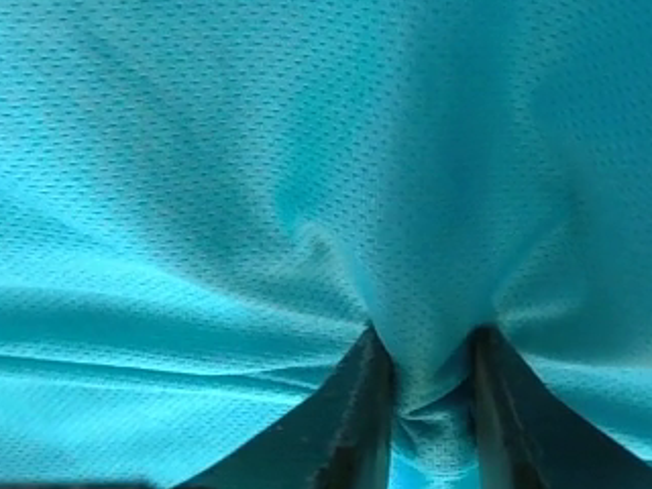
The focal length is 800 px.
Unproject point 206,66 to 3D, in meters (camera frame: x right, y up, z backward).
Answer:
(-0.017, 0.025, -0.117)

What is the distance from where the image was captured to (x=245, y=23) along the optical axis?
0.11 metres

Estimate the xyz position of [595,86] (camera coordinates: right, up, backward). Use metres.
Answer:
(0.037, 0.022, -0.107)

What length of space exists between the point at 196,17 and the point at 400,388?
0.225ft

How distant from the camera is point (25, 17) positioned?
0.383 ft

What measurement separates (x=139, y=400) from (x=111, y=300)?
0.03 m

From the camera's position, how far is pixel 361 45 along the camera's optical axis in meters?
0.11

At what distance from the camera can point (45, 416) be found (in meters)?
0.18

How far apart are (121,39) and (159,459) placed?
0.318ft

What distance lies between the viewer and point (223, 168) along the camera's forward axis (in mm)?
126

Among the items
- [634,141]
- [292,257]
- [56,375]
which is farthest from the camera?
[56,375]

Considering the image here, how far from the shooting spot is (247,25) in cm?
11.3

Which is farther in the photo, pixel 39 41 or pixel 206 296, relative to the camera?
pixel 206 296

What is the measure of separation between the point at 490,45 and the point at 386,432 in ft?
0.22

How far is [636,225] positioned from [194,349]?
8.2 centimetres

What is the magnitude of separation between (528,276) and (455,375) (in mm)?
23

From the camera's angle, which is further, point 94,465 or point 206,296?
point 94,465

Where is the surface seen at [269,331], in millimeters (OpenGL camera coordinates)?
(-10, -15, -145)

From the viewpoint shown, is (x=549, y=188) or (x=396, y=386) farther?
(x=396, y=386)

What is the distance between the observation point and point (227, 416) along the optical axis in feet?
0.54

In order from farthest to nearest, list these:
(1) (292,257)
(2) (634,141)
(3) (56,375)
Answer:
(3) (56,375)
(1) (292,257)
(2) (634,141)

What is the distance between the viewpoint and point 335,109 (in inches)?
4.59

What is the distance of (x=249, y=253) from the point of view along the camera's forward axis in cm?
13.4
